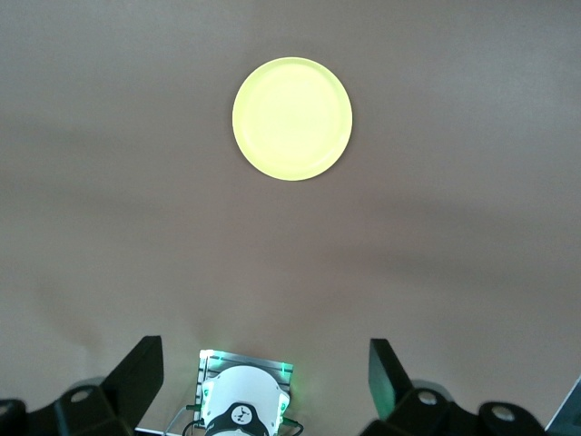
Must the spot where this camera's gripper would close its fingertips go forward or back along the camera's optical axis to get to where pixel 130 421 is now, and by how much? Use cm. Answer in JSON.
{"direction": "back", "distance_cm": 4.5}

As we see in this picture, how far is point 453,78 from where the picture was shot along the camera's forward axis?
20.69 inches

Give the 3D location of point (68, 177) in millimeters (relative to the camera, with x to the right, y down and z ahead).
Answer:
(-387, -72, 601)

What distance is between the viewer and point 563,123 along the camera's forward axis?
1.772 ft

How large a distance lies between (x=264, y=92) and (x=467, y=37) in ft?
1.010

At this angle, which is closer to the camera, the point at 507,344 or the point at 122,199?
the point at 122,199

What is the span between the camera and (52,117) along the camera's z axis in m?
0.568

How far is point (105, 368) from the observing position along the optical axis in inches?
29.23

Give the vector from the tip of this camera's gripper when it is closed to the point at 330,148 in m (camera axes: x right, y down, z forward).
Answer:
(0.072, -0.173, 0.400)

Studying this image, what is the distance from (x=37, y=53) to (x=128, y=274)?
39.1cm

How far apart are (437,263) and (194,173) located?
45.4 centimetres

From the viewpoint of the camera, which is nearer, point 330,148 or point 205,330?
point 330,148

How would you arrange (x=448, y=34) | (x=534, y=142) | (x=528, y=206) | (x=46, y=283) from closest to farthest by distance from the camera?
(x=448, y=34), (x=534, y=142), (x=528, y=206), (x=46, y=283)

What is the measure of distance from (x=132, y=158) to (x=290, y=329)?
16.77 inches

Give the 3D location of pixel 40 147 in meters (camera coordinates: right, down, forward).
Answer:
(-0.425, -0.121, 0.586)

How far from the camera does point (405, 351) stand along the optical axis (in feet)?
2.280

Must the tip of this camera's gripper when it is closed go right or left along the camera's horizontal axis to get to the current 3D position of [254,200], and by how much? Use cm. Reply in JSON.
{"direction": "left", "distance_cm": 5.4}

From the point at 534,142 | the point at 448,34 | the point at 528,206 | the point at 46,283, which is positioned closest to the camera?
the point at 448,34

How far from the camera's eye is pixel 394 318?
67.1cm

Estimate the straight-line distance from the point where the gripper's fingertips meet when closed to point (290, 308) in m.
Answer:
0.521

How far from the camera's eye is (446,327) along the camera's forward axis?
2.207ft

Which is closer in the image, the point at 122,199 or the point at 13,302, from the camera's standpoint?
the point at 122,199

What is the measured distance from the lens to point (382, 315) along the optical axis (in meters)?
0.670

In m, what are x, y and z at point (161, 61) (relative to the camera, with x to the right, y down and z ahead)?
(-0.201, -0.242, 0.533)

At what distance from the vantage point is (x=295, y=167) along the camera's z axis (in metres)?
0.576

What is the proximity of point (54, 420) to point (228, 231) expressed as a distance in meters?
0.530

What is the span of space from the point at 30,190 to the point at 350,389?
72.2cm
